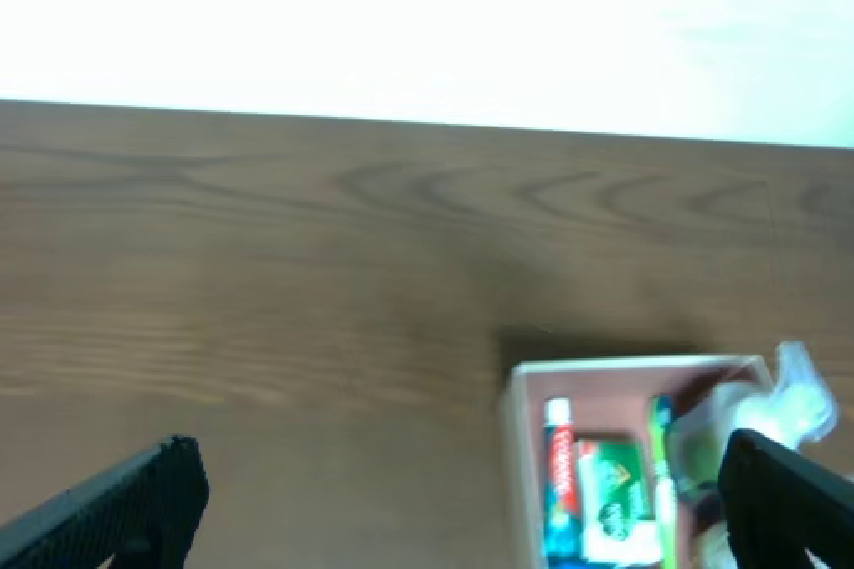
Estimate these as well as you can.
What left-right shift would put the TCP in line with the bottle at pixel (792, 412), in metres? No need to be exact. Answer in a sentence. The side offset from the fingertips to the bottle at pixel (792, 412) works out to 0.21 m to the right.
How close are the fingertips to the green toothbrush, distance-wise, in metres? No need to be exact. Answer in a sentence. The separation between the fingertips and the green toothbrush measures 0.44 m.
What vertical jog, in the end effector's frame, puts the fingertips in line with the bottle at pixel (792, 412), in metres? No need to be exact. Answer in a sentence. In the end effector's frame, the vertical correction needed to align with the bottle at pixel (792, 412) is 0.15 m down.
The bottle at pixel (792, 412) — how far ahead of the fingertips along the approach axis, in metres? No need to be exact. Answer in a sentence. Along where the gripper points, the separation between its tips and the bottle at pixel (792, 412) is 0.18 m.
